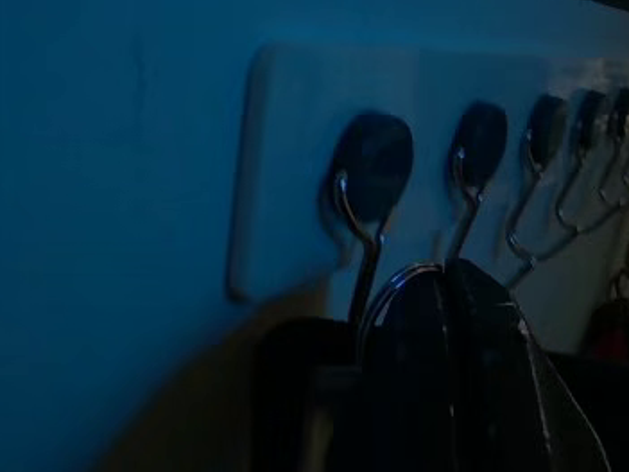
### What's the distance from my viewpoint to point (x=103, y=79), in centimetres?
7.3 cm

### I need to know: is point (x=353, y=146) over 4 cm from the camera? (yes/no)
yes

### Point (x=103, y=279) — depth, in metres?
0.081 m

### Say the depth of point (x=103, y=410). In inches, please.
3.5 in

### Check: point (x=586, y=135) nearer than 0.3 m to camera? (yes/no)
yes

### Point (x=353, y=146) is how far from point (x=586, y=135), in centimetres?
13.4 cm

